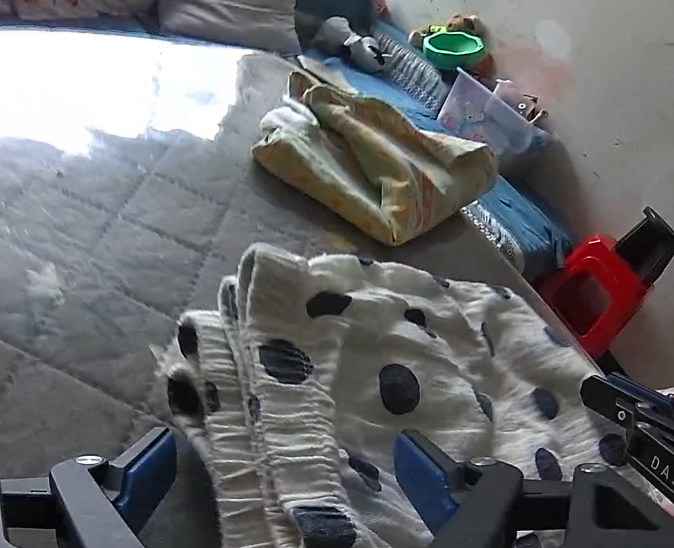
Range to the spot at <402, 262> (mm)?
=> 375mm
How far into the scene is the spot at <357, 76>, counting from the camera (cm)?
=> 190.3cm
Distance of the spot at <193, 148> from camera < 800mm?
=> yep
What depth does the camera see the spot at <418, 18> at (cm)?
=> 223.2cm
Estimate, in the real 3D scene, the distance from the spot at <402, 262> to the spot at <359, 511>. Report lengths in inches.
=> 9.8in
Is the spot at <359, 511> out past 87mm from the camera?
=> yep
